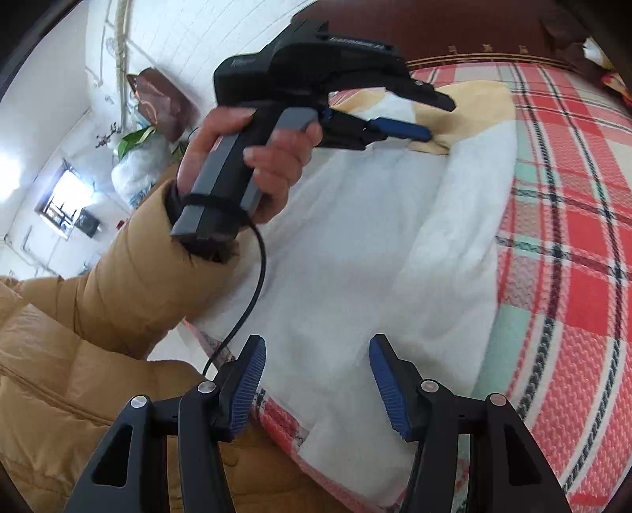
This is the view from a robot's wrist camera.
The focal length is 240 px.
Estimate the distance that separates the sleeve @ (474,106) and the spot at (447,226). Answer in a sentence. The distance separating the sleeve @ (474,106) and the spot at (447,226) is roughly 0.163 m.
I want to know how far the spot at (423,210) is from the camera. Answer in a sentence. The distance from the camera to the spot at (423,210) comes out to 0.152 m.
Would the spot at (355,397) be farther from the viewpoint than the sleeve @ (474,106)? Nope.
Please tell me the depth of the spot at (402,100) as seen from the camera. Answer in a sentence. From the lens, the spot at (402,100) is about 0.243 m away.
Say whether the spot at (280,251) is located less than 0.1 m from the camera that shot this. Nope.
How far is the spot at (355,397) to the spot at (402,100)? Answer in a sentence. The distance separating the spot at (355,397) and the spot at (402,100) is roughly 0.335 m.
Can you tell how far the spot at (343,420) is from the camera? Answer in a sentence. Looking through the camera, the spot at (343,420) is about 0.109 m away.
Please report the distance between the lens and the spot at (447,226). Answer in a sentence. Relative to the camera, the spot at (447,226) sits at a depth of 0.129 m.
